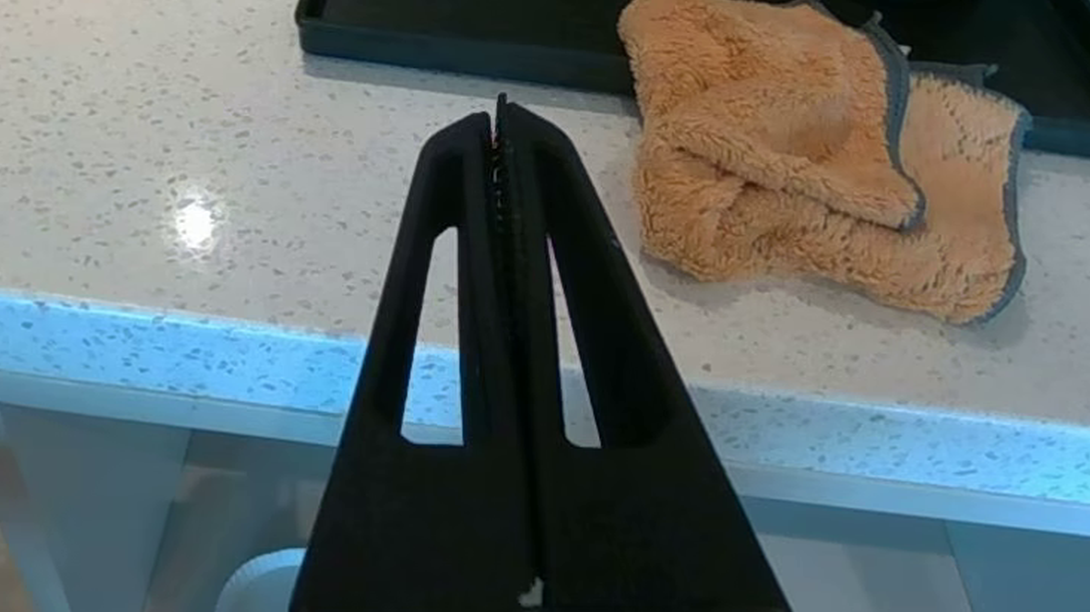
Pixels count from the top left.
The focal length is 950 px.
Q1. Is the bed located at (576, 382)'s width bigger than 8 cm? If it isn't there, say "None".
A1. None

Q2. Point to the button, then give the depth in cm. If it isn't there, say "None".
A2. None

